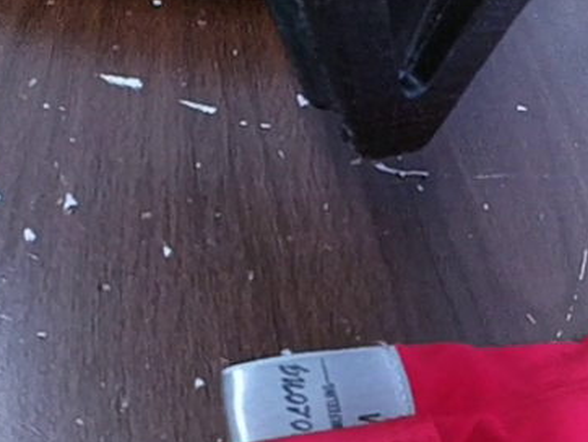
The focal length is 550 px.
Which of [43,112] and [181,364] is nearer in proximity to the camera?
[181,364]

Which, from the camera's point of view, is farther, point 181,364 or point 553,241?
point 553,241

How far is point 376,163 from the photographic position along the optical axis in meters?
0.15

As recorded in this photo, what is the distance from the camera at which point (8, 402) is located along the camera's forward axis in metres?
0.10

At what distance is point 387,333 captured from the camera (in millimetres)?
123

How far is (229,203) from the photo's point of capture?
0.428 feet

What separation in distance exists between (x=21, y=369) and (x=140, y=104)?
7.3 centimetres

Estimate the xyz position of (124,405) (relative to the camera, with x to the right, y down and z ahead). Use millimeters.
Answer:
(-34, 36, 101)

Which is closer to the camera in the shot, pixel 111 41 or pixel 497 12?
pixel 497 12

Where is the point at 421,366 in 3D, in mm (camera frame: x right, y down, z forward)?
(26, 30, 109)

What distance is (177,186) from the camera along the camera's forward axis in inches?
5.09

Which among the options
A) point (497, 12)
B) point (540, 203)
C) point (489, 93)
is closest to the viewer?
point (497, 12)

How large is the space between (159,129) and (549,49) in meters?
0.16

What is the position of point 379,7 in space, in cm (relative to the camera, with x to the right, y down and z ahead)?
(1.2, -3.0, 7.4)

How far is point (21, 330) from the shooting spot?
0.10m

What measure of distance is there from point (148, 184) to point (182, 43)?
51 millimetres

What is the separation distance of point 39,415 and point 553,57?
0.712 ft

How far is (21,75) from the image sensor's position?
13.6 centimetres

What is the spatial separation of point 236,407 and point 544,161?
5.03 inches

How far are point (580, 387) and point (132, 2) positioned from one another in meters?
0.16

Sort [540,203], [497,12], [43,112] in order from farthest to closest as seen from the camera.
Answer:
[540,203] > [43,112] > [497,12]

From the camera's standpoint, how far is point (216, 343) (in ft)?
0.37

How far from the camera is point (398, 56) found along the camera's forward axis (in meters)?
0.09
